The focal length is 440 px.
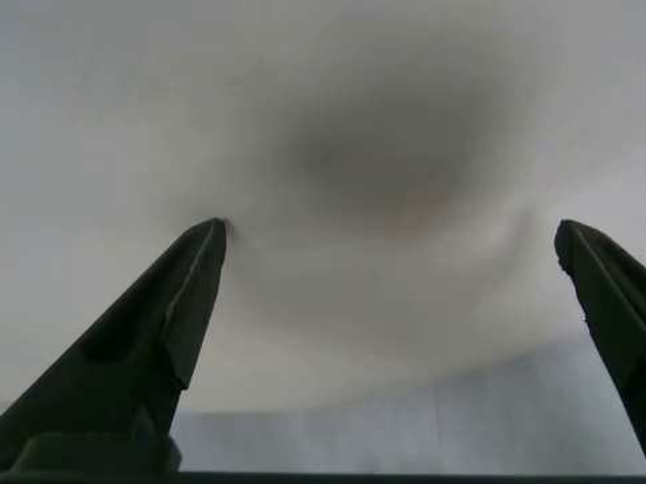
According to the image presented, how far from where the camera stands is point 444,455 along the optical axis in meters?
0.58

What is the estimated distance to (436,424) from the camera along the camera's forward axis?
593 mm

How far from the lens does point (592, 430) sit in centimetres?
49.4

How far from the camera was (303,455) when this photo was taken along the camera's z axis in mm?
687

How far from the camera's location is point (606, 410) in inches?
19.42

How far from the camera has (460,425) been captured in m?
0.57

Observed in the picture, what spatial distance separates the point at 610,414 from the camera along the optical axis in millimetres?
490

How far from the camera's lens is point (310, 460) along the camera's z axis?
67.9cm
